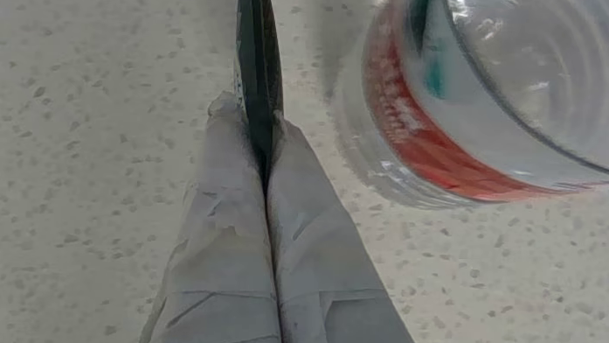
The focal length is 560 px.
> Please tell me the depth of the spot at pixel (482, 327) as seen from the camera.
Estimated at 8.1 inches.
> Please report the distance between the lens and the spot at pixel (327, 29).
About 8.2 inches.
> Give me the range from the camera to the spot at pixel (607, 208).
Looks like 8.4 inches.
